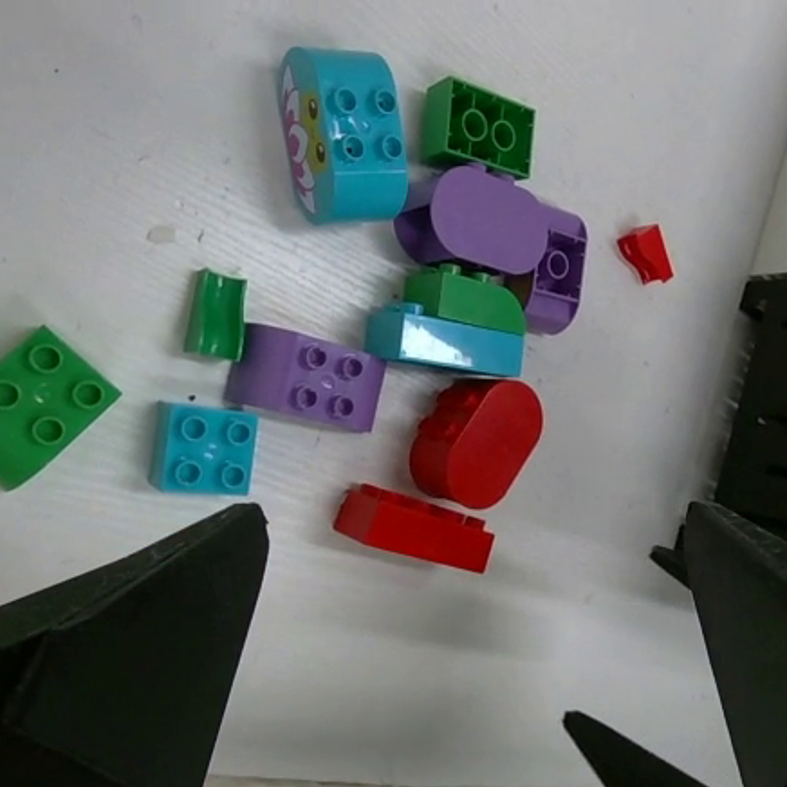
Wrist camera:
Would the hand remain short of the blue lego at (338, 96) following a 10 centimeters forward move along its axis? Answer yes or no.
yes
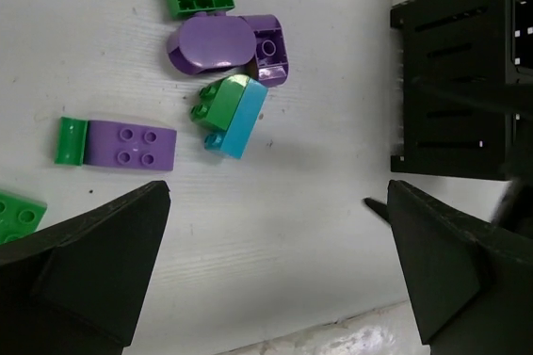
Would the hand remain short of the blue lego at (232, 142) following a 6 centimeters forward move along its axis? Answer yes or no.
yes
